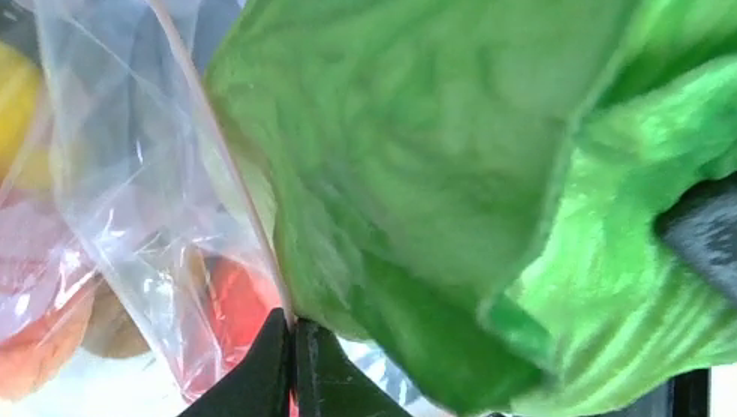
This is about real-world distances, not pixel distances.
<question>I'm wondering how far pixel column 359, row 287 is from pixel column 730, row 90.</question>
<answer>~6.6 centimeters</answer>
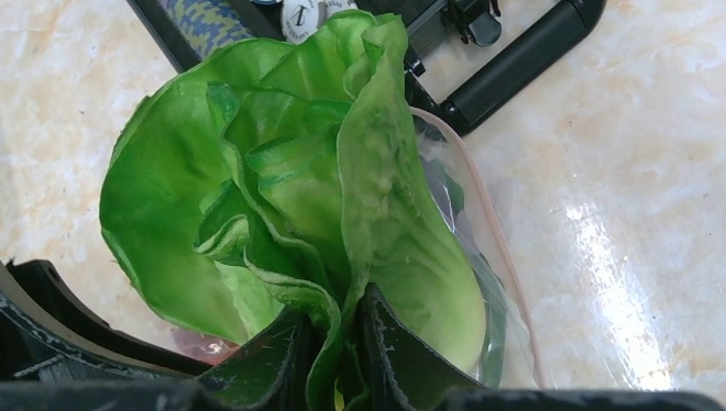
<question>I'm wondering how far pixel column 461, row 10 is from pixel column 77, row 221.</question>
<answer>~34.0 centimeters</answer>
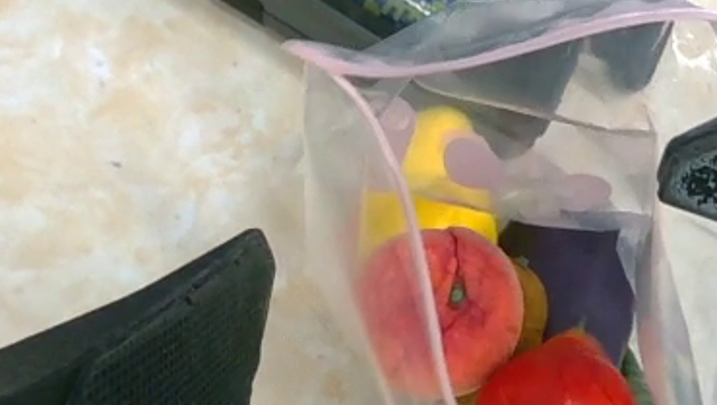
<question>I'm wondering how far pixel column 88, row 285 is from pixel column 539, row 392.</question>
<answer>~22.5 centimeters</answer>
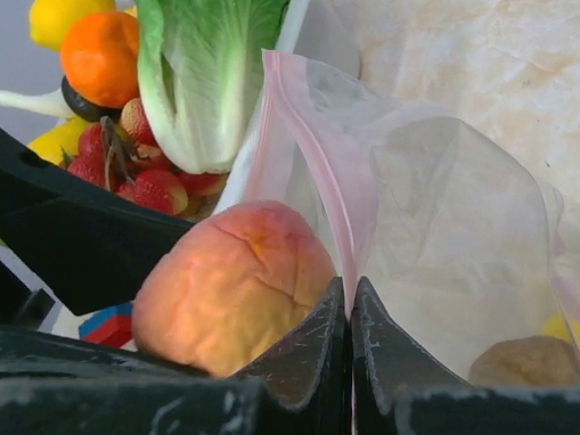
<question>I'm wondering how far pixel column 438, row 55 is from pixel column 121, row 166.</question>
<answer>~31.3 centimeters</answer>
